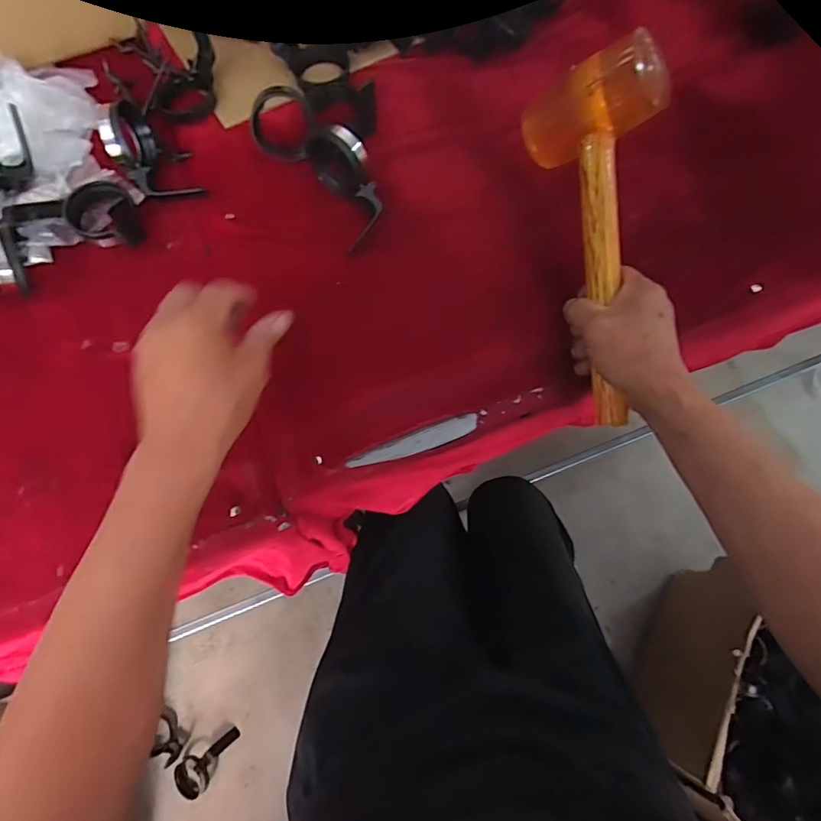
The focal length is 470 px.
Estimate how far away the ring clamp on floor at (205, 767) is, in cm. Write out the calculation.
Edge pixels: (235, 725), (188, 800)
True span: about 17.6 cm
Span in the image = sqrt((235 - 188)^2 + (800 - 725)^2) = 89 px
Distance from the camera = focal length * true span / span in the image = 470 * 17.6 / 89 = 92.9 cm
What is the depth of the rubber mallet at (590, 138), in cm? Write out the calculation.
Edge pixels: (648, 32), (598, 422)
True span: about 36.1 cm
Span in the image = sqrt((648 - 598)^2 + (422 - 32)^2) = 393 px
Distance from the camera = focal length * true span / span in the image = 470 * 36.1 / 393 = 43.2 cm
